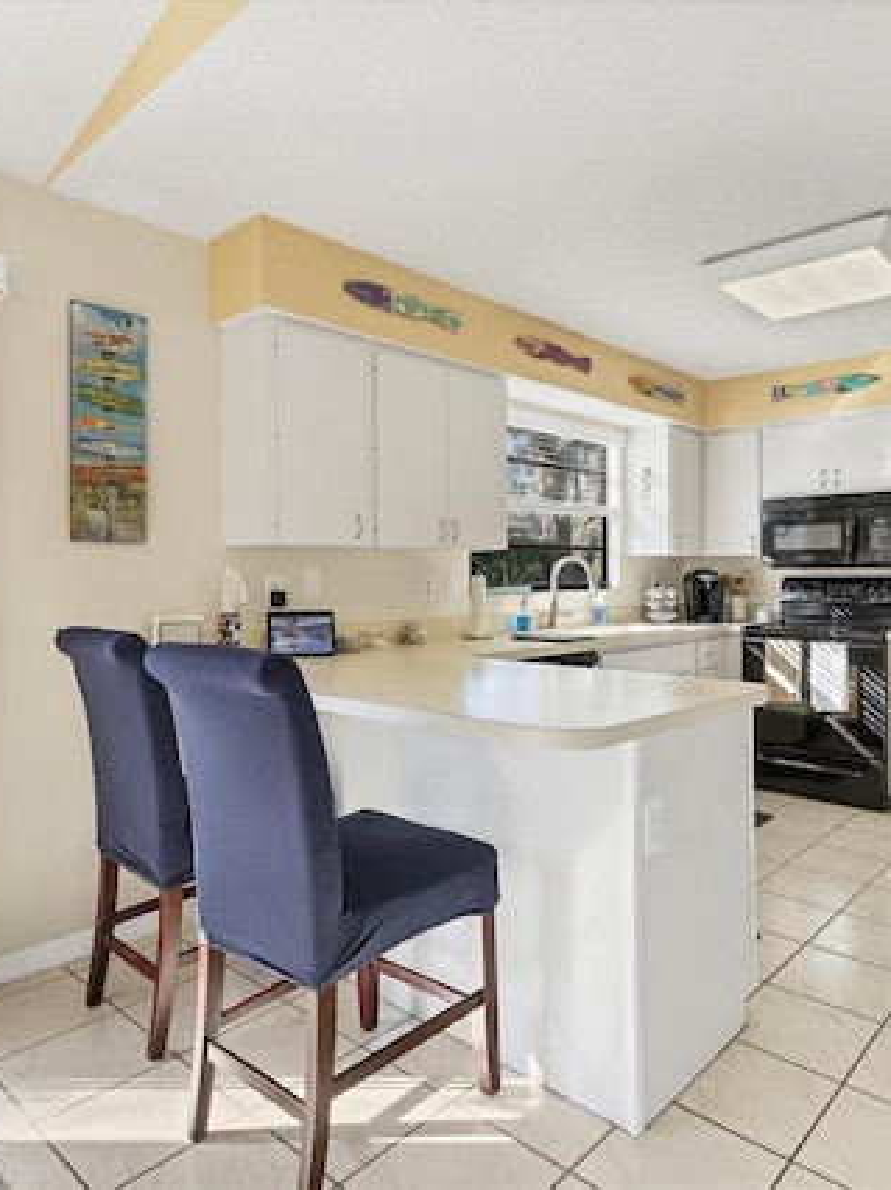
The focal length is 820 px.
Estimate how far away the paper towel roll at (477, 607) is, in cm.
405.9
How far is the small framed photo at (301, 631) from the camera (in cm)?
319.9
